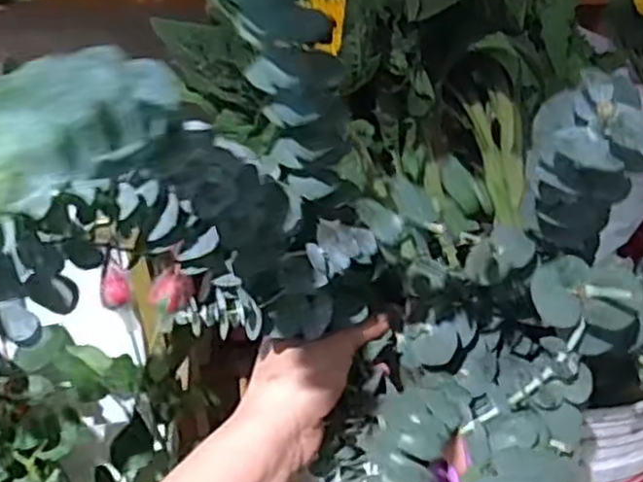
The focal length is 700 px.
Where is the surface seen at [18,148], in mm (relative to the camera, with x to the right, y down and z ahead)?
(-62, -20, 166)

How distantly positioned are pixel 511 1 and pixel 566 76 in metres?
0.085

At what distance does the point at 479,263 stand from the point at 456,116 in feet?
1.080

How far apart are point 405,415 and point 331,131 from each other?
17.6 cm

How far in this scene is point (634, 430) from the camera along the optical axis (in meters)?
0.562

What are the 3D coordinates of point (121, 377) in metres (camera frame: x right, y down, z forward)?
(-0.190, 0.135, 0.745)

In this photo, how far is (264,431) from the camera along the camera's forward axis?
1.222 ft

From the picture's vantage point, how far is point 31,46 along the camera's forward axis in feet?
2.705

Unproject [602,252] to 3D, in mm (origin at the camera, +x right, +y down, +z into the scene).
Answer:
(310, 12, 732)

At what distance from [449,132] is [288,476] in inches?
17.24

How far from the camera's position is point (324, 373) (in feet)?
1.302

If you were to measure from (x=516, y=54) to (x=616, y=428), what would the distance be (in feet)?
1.089

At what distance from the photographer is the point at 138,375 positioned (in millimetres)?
746

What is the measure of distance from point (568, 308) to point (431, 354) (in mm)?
143

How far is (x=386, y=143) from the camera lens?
646 mm

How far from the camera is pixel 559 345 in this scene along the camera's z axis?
12.15 inches

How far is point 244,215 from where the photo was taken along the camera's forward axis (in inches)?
12.84

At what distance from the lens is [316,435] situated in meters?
0.395
